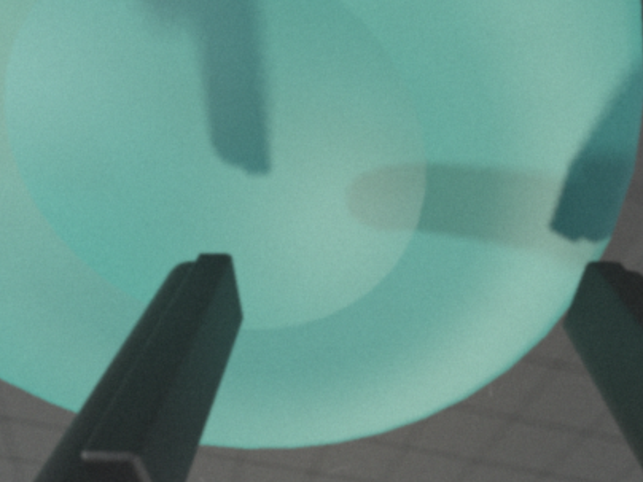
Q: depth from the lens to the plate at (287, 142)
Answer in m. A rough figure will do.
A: Its depth is about 0.11 metres.
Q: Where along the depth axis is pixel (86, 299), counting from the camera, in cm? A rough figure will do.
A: 14 centimetres or so.
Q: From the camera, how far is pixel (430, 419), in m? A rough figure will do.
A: It's 0.18 metres away.
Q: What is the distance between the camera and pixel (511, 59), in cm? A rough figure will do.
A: I'd estimate 8 centimetres.
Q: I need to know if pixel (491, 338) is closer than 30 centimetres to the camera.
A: yes
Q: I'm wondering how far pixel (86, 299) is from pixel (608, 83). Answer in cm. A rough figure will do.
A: That's roughly 16 centimetres.
